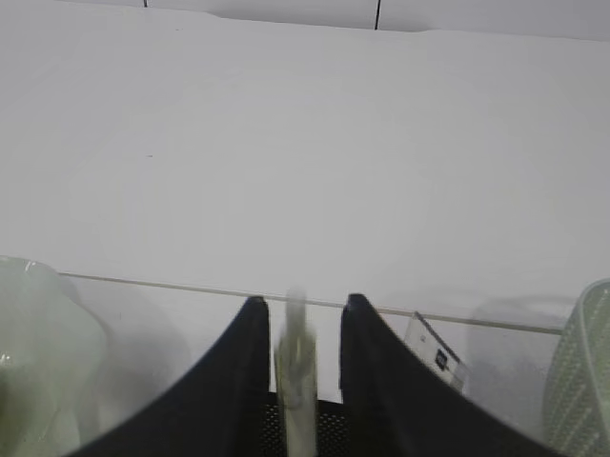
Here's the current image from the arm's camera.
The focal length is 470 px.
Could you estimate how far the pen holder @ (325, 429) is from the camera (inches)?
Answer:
7.2
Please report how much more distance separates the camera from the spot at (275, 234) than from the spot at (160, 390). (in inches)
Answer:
4.2
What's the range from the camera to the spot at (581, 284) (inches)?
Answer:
14.2
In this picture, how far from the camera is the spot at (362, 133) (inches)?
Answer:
20.5
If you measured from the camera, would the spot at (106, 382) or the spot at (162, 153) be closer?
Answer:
spot at (106, 382)
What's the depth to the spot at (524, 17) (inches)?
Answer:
29.6
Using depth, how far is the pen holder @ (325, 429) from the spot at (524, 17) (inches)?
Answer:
30.3
